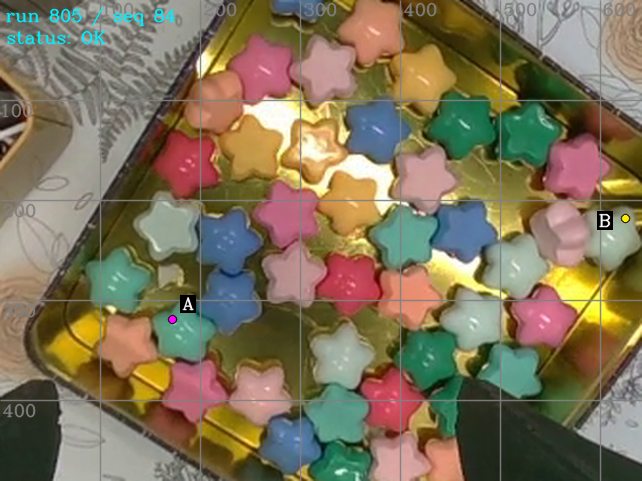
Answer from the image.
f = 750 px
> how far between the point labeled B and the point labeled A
16.9 cm.
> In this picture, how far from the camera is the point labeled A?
27.3 cm.
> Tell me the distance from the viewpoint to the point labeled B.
28.1 cm.
